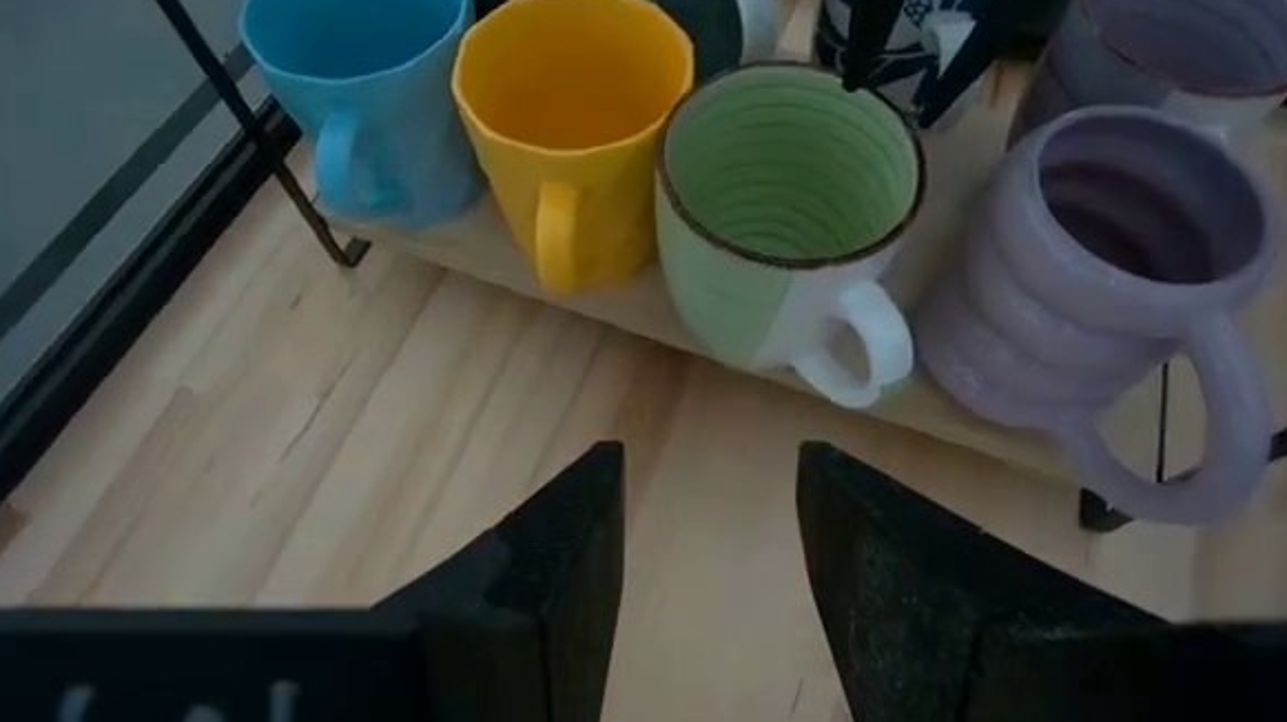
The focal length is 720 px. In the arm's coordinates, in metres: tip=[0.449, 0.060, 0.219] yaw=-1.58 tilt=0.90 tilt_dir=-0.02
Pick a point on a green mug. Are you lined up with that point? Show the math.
Green mug: at (787, 204)
Spot straight below the gripper: (678, 684)
Gap right in the image ≈ 0.042 m
Gap up in the image ≈ 0.162 m
Image right, in the arm's axes = (cos(yaw), sin(yaw)) = (cos(-1.58), sin(-1.58)) = (-0.009, -1.000)
Image up, in the arm's axes = (-sin(yaw), cos(yaw)) = (1.000, -0.009)
Move = gap right × image right + gap up × image up = 0.042 × (-0.009, -1.000) + 0.162 × (1.000, -0.009) = (0.162, -0.043) m
New position = tip + move = (0.449, 0.060) + (0.162, -0.043) = (0.611, 0.017) m
Length of the move = √(0.162² + (-0.043)²) = 0.168 m
Lined up (within 0.02 m)? 0.168 ≥ 0.02, so no
